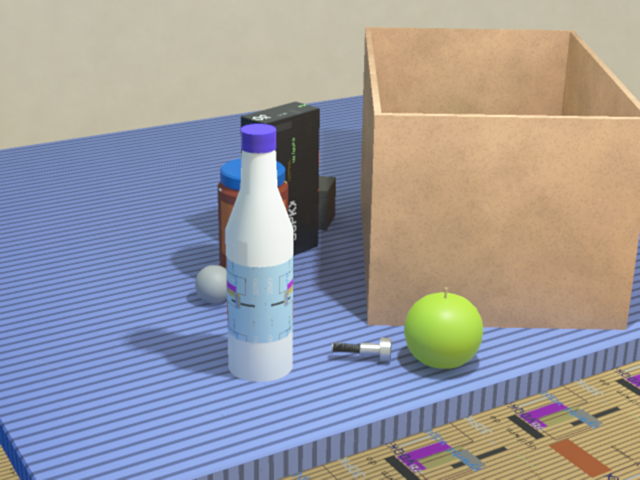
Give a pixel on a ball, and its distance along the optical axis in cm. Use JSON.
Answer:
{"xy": [212, 284], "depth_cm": 113.0}

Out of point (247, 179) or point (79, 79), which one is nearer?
point (247, 179)

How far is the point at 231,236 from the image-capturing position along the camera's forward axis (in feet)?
3.163

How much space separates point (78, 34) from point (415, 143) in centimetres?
243.4

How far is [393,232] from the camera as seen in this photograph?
107.3 cm

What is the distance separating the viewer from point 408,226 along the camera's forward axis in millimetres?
1070

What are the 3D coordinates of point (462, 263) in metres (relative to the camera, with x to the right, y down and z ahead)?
(0.140, 0.023, 1.085)

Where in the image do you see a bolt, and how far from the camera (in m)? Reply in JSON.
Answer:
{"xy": [367, 349], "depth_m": 1.038}

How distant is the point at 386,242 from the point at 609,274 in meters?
0.223

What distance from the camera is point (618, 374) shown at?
2.358 m

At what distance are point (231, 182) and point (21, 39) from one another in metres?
2.311

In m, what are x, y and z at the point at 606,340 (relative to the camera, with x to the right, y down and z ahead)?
(0.283, 0.099, 1.090)

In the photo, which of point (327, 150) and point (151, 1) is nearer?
point (327, 150)

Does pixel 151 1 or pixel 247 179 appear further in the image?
pixel 151 1

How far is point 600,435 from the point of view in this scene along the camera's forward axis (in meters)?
2.140

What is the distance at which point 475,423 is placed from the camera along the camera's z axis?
7.133 ft

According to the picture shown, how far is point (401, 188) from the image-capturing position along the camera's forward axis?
105.5cm

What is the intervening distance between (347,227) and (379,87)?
19.0cm

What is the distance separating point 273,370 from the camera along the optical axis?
3.303ft
